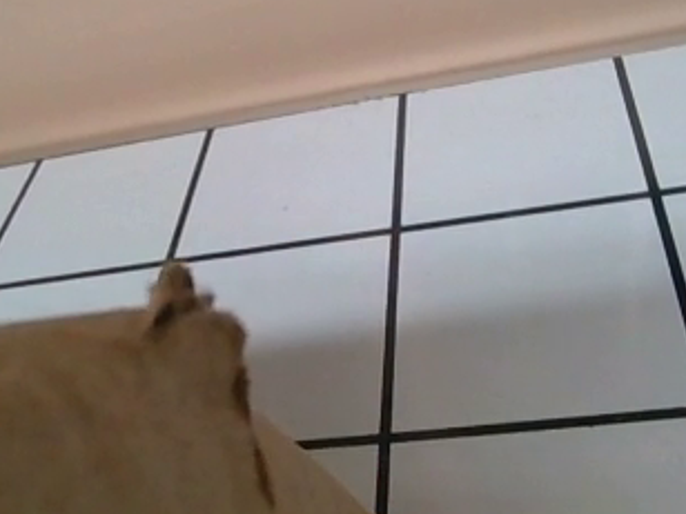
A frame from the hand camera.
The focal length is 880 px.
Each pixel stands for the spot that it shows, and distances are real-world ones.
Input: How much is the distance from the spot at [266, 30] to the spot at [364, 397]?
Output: 23.1 cm
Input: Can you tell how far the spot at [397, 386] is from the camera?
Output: 29.8 cm
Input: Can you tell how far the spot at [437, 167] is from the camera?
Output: 37.7 cm
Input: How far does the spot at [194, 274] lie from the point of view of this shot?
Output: 36.7 cm
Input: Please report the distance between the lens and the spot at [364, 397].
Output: 29.8 cm
